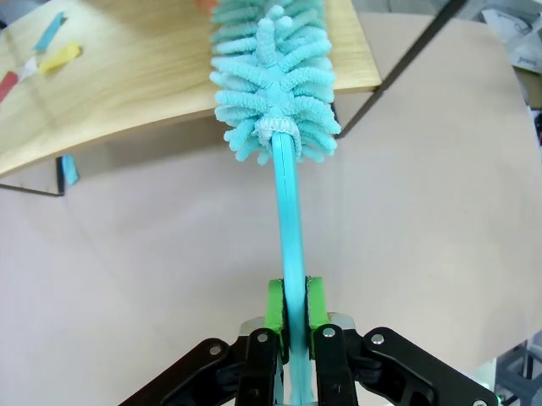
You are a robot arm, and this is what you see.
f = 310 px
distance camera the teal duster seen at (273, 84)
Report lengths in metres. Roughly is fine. The depth is 0.14 metres.
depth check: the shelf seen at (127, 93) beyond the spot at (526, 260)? no
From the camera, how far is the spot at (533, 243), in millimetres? Roughly 404 millimetres.
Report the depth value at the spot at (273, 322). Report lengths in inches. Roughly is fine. I'd estimate 5 inches.
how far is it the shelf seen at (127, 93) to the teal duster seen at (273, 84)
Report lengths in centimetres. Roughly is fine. Straight line: 15 centimetres.
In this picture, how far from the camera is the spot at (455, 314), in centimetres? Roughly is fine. 39 centimetres from the camera.
